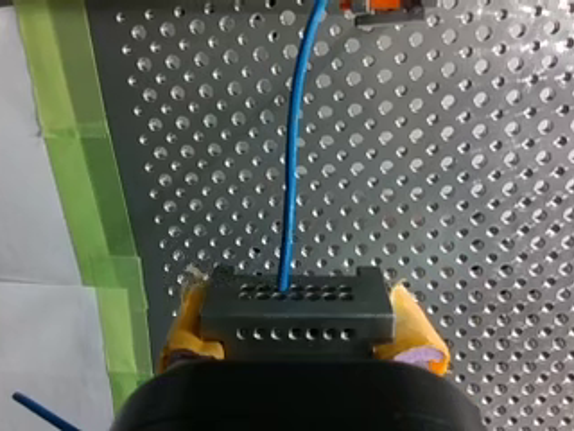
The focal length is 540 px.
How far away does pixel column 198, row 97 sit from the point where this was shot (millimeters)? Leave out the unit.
372
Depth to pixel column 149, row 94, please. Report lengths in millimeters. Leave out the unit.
377
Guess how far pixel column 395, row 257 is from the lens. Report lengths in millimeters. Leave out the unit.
392
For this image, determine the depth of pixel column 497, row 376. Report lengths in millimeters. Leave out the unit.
413
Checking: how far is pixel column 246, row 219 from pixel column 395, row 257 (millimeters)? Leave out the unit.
112
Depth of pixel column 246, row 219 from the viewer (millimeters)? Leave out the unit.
397
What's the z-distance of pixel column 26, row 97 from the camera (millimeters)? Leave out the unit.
387
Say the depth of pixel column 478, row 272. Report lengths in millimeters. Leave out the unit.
391
